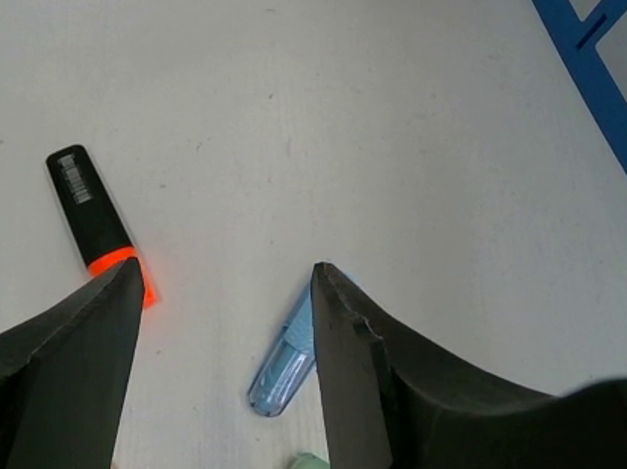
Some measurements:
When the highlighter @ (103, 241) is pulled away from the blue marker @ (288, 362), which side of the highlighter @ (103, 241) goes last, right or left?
right
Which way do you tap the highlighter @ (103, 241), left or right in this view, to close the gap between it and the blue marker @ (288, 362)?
right
